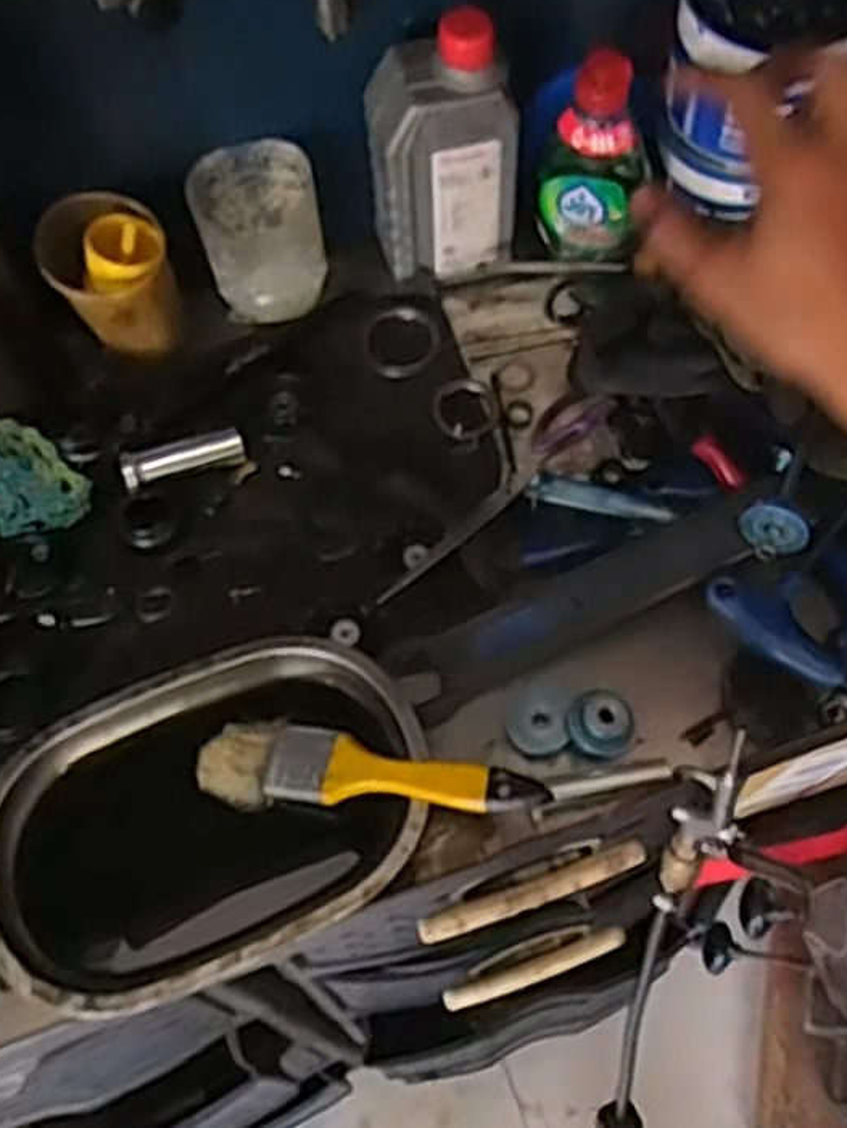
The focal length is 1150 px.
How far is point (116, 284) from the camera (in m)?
0.639
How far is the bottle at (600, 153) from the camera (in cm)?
69.9
